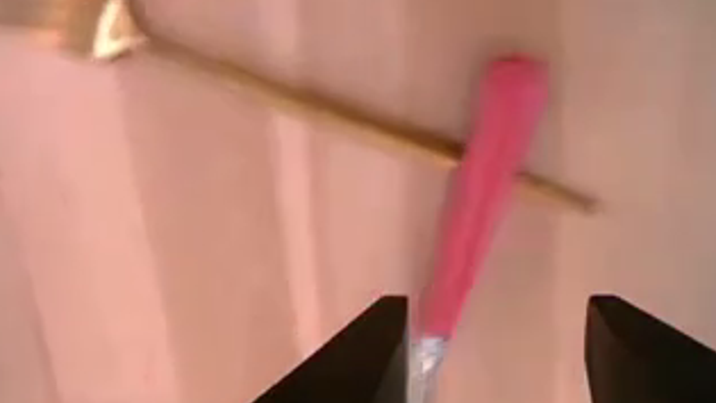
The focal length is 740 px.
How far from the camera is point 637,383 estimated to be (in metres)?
0.082

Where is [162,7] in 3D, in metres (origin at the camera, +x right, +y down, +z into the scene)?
(-0.059, -0.059, 0.231)

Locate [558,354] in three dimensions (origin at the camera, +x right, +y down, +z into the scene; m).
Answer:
(0.073, 0.056, 0.264)

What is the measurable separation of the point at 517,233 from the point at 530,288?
0.022 metres

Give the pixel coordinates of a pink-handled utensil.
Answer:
[471, 190]

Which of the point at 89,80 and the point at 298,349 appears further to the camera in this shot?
the point at 298,349

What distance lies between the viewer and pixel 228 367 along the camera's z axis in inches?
10.96

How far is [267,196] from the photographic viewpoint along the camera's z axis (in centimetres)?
25.1

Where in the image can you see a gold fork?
(264,87)

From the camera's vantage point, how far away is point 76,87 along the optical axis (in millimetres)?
243

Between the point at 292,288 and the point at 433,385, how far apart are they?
0.065 metres

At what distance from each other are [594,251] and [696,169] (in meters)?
0.043

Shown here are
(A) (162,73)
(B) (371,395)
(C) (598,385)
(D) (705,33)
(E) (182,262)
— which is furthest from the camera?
(E) (182,262)

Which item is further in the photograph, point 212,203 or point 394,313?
point 212,203

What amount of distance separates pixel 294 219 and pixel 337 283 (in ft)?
0.091

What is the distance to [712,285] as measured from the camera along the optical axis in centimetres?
24.8

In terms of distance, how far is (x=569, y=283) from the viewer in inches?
9.94

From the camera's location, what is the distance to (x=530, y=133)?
23.0 cm

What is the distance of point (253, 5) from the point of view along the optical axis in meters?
0.228
